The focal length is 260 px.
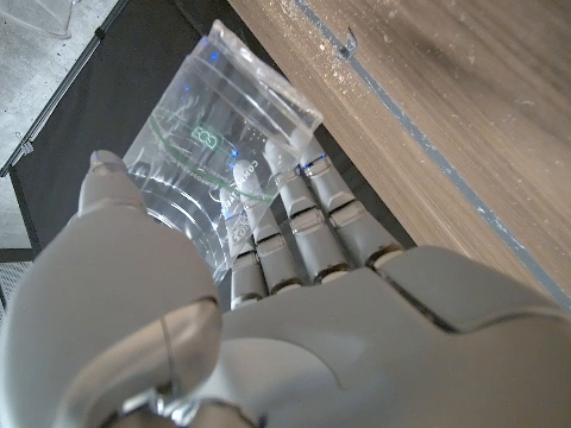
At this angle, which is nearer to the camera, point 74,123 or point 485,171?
point 485,171

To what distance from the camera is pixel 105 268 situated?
0.149ft

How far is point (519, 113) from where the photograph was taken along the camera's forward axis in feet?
0.508

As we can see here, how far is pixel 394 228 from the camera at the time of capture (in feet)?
1.661

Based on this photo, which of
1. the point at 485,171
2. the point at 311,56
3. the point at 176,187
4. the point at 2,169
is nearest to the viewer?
the point at 176,187

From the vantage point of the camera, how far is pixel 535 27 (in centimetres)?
12.3

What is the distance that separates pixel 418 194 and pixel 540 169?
0.177 metres

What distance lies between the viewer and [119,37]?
0.725 meters

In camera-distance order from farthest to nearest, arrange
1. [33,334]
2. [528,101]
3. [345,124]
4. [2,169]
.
[2,169]
[345,124]
[528,101]
[33,334]

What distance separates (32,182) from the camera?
2.504 ft

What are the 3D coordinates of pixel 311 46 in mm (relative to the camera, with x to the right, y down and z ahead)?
(28, -190, 342)

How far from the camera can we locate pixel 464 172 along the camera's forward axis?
9.08 inches

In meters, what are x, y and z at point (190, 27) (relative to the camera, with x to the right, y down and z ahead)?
(-0.247, -0.442, 0.662)

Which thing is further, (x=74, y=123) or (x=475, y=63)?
(x=74, y=123)

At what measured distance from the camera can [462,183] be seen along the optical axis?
0.799 ft

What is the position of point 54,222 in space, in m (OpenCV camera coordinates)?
(-0.717, 0.024, 0.712)

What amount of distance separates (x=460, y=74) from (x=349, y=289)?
0.159 metres

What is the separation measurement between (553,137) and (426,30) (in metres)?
0.081

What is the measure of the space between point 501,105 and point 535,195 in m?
0.058

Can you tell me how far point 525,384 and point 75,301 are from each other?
0.077m

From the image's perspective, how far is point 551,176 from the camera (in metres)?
0.164

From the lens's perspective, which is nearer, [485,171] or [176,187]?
[176,187]

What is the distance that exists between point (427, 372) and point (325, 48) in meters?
0.320
